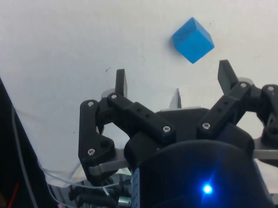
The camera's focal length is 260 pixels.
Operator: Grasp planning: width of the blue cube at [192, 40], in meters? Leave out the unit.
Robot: 0.062
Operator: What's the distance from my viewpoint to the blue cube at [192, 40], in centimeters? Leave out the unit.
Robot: 44.3
